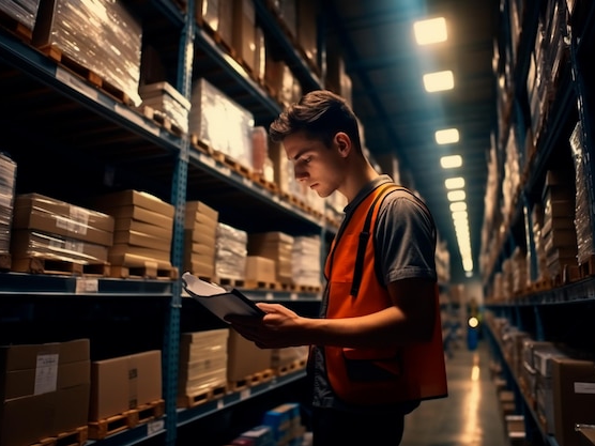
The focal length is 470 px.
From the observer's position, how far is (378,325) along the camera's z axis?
146cm

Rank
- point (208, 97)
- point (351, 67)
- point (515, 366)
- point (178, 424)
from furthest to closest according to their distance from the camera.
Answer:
point (351, 67) > point (515, 366) > point (208, 97) > point (178, 424)

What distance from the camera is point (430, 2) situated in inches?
275

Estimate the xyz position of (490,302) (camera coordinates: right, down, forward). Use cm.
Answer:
(518, 212, 1251)

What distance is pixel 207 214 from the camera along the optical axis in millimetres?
3474

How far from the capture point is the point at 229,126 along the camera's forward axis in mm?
3836

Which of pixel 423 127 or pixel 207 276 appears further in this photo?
pixel 423 127

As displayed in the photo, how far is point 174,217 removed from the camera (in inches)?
122

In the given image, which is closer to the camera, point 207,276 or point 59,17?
point 59,17

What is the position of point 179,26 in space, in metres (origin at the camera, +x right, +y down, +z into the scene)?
(-0.83, -1.38, 3.25)

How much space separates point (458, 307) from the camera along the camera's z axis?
23354 millimetres

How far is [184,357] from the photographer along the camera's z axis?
10.5 ft

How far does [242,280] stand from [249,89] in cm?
173

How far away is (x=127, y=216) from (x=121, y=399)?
1027mm

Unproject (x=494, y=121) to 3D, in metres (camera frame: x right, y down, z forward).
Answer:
(4.59, -2.36, 10.85)

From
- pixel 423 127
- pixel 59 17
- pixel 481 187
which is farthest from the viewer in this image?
pixel 481 187

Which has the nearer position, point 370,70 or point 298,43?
point 298,43

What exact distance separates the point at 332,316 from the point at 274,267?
2.83 m

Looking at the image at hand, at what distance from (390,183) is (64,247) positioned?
1596 millimetres

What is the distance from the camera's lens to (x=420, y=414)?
7338 mm

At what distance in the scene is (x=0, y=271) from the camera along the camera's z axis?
1864 millimetres

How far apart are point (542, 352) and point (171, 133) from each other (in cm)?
316

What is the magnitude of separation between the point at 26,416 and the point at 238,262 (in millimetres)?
2089
